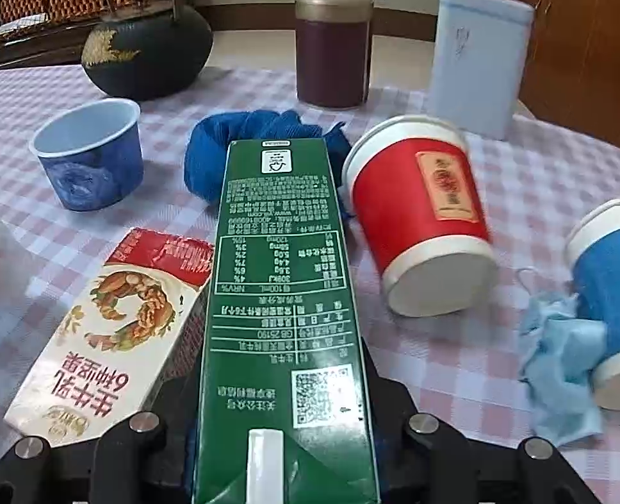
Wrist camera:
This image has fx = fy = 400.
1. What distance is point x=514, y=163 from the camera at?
Approx. 29.0 cm.
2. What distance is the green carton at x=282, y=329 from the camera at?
Approx. 9.3 cm.
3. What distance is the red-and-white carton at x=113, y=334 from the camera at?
Approx. 13.2 cm.
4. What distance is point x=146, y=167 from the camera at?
Approx. 27.6 cm.
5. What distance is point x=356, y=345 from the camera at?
Approx. 9.1 cm.
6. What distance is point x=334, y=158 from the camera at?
Approx. 20.7 cm.
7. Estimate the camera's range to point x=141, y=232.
Approx. 17.1 cm.
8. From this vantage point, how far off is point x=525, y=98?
Approx. 155.2 cm.
